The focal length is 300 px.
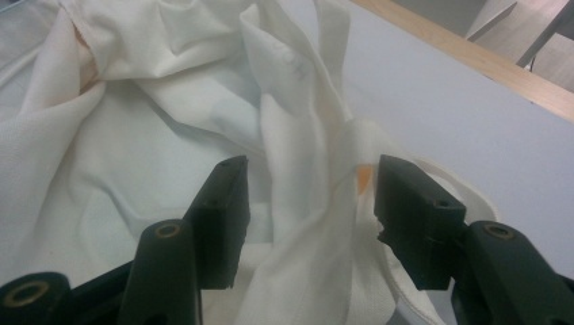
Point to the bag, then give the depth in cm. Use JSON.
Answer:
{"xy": [136, 136], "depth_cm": 22.2}

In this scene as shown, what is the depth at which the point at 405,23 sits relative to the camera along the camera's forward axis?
16.56 inches

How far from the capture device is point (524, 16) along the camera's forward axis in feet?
6.215

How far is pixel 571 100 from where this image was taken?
1.132 ft

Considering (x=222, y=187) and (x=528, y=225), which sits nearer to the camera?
(x=222, y=187)

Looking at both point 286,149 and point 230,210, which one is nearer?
point 230,210

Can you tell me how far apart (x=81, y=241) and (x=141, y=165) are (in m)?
0.059

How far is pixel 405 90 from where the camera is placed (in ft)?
0.975

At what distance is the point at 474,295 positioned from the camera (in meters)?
0.063

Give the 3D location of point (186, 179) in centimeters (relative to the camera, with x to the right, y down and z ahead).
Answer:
(-7.0, 1.2, 20.4)

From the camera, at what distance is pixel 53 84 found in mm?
166

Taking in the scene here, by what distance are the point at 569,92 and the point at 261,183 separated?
40.3cm

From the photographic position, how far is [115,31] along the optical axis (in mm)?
198

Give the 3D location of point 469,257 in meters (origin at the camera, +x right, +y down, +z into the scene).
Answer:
(0.041, 0.021, 0.065)

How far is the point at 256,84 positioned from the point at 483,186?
197mm

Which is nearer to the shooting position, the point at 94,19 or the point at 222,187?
the point at 222,187

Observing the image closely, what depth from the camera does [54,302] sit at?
0.166 ft

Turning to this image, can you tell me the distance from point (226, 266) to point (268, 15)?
0.174 meters
